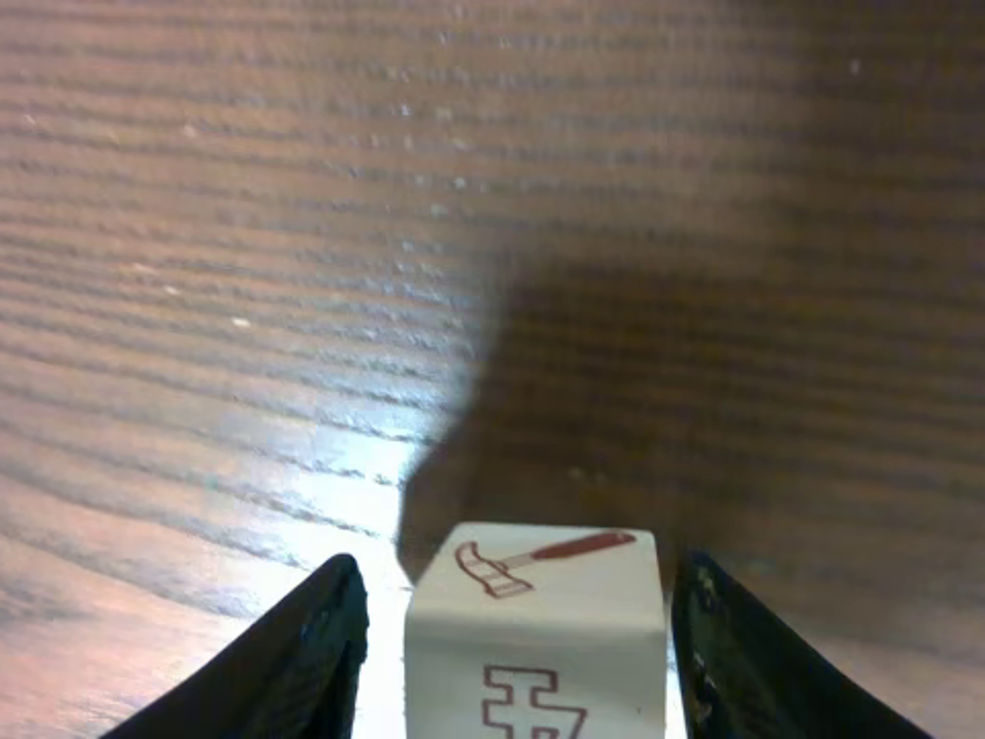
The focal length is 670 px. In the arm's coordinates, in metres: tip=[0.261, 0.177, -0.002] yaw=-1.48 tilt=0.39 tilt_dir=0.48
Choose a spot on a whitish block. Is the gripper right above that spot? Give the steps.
Whitish block: pixel (534, 637)
Where the gripper would land: (505, 610)
Gap right in the picture ≈ 0.007 m
Gap up in the picture ≈ 0.005 m, ignoring height (the point only appears below the landing spot because of the viewpoint)
Picture right, in the arm's axes = (cos(yaw), sin(yaw)) = (cos(-1.48), sin(-1.48)) = (0.091, -0.996)
Picture up, in the arm's axes = (-sin(yaw), cos(yaw)) = (0.996, 0.091)
Move = gap right * picture right + gap up * picture up = 0.007 * (0.091, -0.996) + 0.005 * (0.996, 0.091) = (0.006, -0.007) m
Target = tip + move = (0.261, 0.177) + (0.006, -0.007) = (0.267, 0.170) m
Distance to move = sqrt(0.006^2 + (-0.007)^2) = 0.009 m
Lined up (within 0.02 m)? 0.009 < 0.02, so yes
